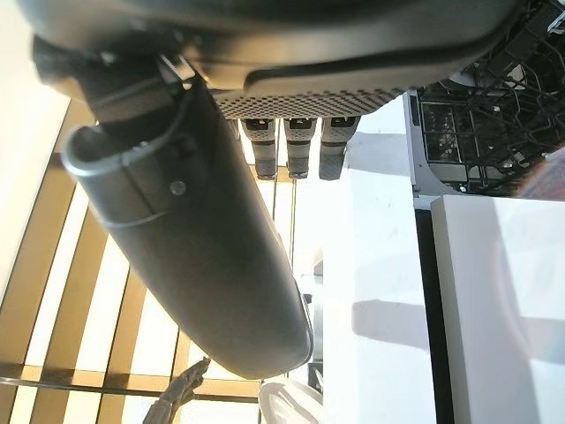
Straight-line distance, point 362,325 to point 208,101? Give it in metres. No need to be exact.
0.14 m
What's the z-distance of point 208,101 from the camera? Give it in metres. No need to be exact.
0.06 m
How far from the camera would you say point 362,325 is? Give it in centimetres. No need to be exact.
15 cm
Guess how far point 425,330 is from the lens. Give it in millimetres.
156 mm
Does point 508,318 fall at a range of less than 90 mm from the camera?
nope
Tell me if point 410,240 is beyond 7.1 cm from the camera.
yep
